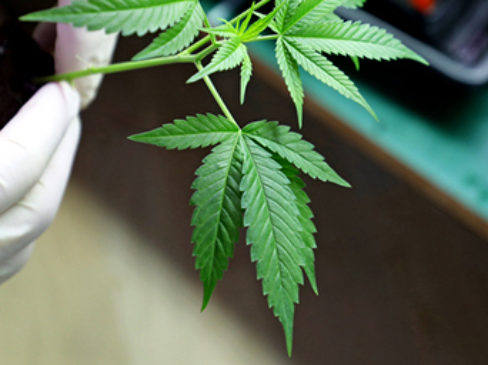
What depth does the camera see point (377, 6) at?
About 52.1 cm

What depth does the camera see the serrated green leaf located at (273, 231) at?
About 28.8 cm

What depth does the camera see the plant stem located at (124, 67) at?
About 32.6 cm

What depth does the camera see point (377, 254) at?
About 59.3 cm

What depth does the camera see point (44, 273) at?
About 61.1 cm

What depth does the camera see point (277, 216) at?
About 28.9 cm

